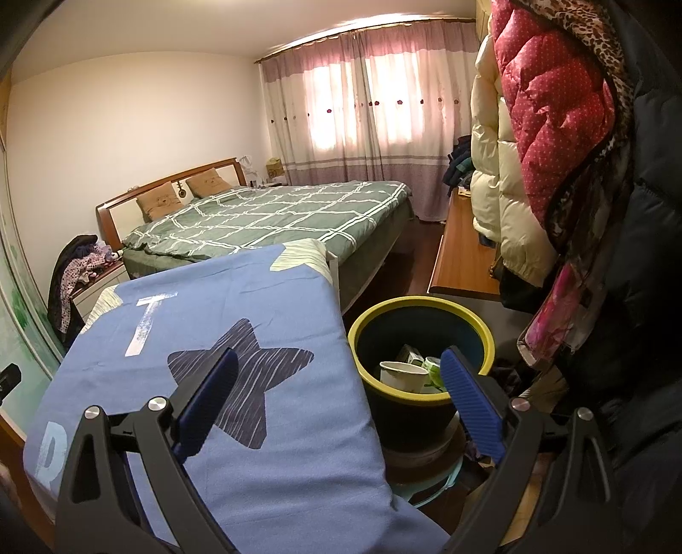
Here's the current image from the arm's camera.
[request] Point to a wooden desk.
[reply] (460, 255)
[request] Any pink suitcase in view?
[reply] No.
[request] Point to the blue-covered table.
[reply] (255, 426)
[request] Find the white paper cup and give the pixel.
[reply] (400, 375)
